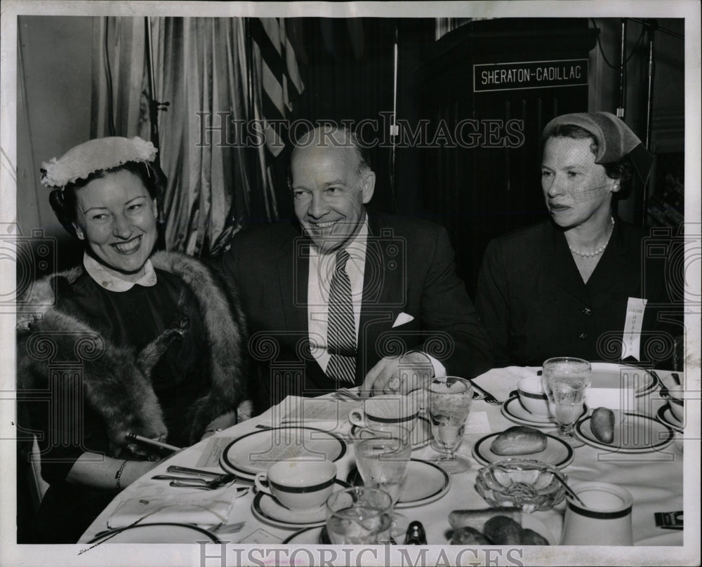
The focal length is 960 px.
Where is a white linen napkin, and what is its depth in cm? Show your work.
Location: (176, 507)
Endpoints: (110, 516), (235, 499)
Span in pixels = sqrt((235 - 110)^2 + (516 - 499)^2) = 126 px
Actual span: about 18.2 cm
Depth = focal length * actual span / span in pixels = 960 * 18.2 / 126 = 138.7 cm
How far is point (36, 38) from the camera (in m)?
1.63
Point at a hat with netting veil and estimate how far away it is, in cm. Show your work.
Location: (95, 158)
Endpoints: (43, 174), (151, 143)
Span in pixels = sqrt((151 - 43)^2 + (174 - 143)^2) = 112 px
Actual span: about 19.4 cm
Depth = focal length * actual span / span in pixels = 960 * 19.4 / 112 = 166.3 cm
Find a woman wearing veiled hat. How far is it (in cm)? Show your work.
Location: (121, 339)
Endpoints: (74, 541), (130, 139)
Span in pixels = sqrt((130 - 74)^2 + (541 - 139)^2) = 406 px
Actual span: about 70.8 cm
Depth = focal length * actual span / span in pixels = 960 * 70.8 / 406 = 167.4 cm
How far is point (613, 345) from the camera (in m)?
1.70
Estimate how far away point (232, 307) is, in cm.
171.0
